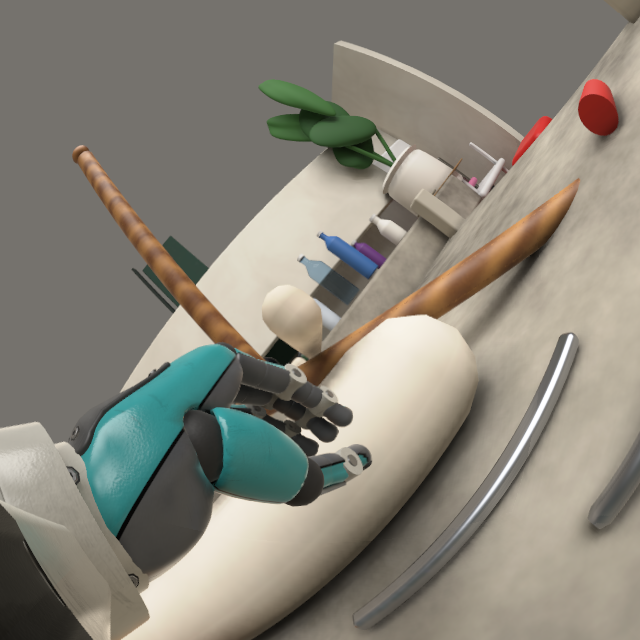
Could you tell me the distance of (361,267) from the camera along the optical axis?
139.2 cm

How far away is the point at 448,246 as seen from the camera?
1071 mm

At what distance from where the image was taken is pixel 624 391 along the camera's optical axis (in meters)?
0.073

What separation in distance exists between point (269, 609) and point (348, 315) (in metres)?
1.072

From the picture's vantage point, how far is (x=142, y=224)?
1.711 feet

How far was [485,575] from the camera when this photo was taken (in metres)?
0.075

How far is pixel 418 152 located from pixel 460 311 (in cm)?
144.0

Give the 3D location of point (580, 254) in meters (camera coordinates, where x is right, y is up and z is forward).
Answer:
(0.220, 0.055, 0.164)

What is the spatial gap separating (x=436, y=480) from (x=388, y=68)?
96.81 inches

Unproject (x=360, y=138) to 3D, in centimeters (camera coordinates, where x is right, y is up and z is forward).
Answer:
(25.2, 112.8, 150.3)

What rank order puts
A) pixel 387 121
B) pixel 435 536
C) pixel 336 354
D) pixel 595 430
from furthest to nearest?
pixel 387 121
pixel 336 354
pixel 435 536
pixel 595 430

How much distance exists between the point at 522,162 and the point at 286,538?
962 millimetres

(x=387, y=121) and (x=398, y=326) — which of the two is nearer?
(x=398, y=326)

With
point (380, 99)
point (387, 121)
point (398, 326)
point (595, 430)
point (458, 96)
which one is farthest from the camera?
point (387, 121)

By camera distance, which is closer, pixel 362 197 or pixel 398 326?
pixel 398 326

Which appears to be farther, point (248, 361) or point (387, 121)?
point (387, 121)

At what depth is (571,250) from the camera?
0.593ft

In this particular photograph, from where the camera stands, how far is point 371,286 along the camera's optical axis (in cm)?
118.4

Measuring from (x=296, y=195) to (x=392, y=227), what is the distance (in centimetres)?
65.4

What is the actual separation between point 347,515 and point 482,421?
117mm

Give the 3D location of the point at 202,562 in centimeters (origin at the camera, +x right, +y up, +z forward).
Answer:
(-9.0, -18.6, 14.8)

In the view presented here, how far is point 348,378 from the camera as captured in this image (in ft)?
0.635

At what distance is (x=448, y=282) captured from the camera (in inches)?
10.89
